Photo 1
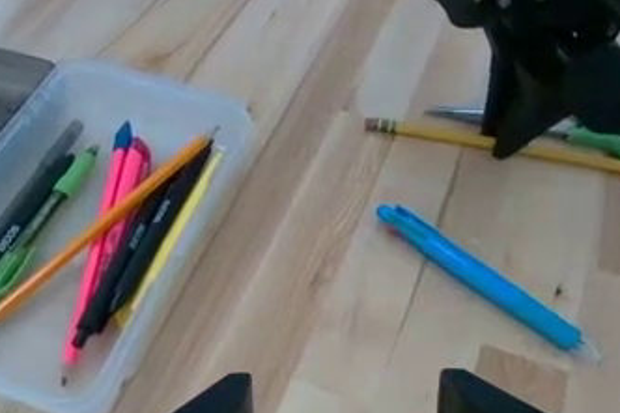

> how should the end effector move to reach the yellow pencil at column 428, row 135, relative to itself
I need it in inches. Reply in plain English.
3.1 inches to the right, 0.7 inches up and 12.8 inches forward from the fingertips.
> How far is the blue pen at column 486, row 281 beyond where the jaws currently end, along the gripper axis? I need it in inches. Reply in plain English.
Approximately 8.7 inches.
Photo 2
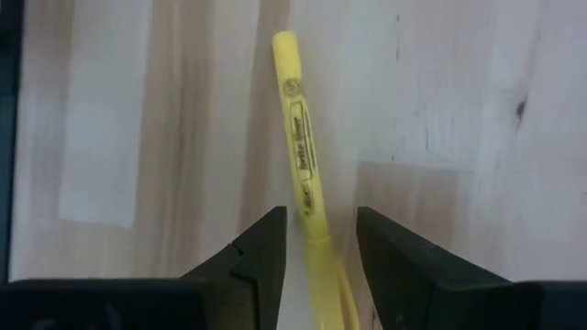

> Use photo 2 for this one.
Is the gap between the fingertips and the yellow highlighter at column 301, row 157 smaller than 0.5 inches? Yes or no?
no
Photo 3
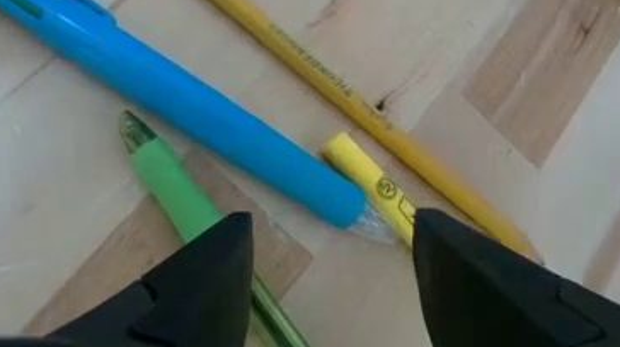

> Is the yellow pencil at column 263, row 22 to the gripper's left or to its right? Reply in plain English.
I'd say left.
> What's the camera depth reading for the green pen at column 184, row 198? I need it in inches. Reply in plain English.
About 5.6 inches from the camera.
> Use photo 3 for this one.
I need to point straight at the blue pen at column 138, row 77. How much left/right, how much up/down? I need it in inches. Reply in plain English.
That's 1.9 inches to the left and 0.9 inches up.
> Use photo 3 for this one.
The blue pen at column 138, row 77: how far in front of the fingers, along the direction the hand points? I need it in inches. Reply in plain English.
1.7 inches ahead.
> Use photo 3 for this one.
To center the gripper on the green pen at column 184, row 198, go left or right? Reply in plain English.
That's left.
